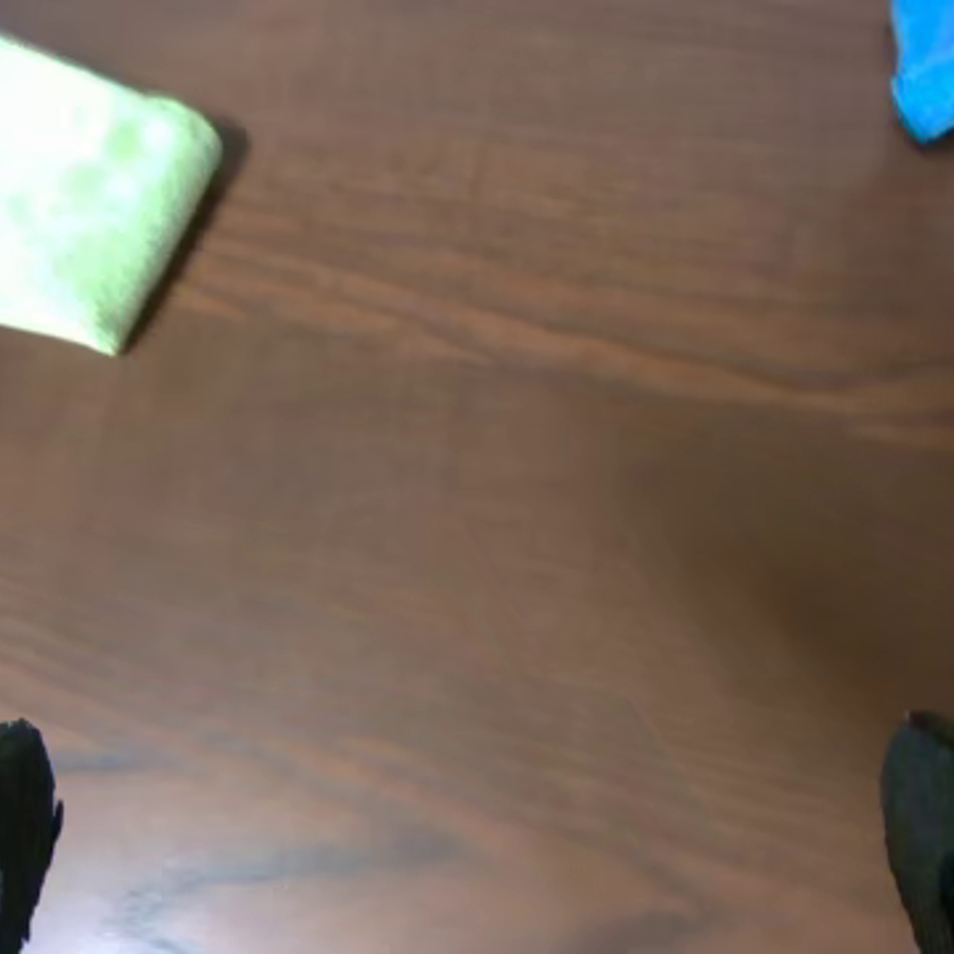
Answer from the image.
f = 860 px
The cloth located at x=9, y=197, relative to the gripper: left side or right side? left
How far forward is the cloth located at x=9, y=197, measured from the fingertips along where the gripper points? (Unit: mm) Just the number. 299
